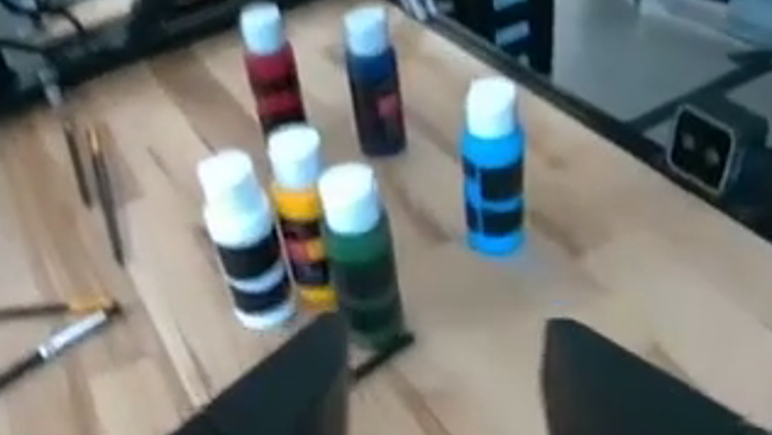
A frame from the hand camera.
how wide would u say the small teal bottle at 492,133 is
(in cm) About 3 cm across.
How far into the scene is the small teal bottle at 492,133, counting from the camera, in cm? About 41 cm.
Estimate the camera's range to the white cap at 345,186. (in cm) The white cap at 345,186 sits about 36 cm away.
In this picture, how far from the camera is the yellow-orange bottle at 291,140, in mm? It's about 397 mm away.
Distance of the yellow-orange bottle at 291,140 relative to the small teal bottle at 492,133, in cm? Somewhere around 10 cm.
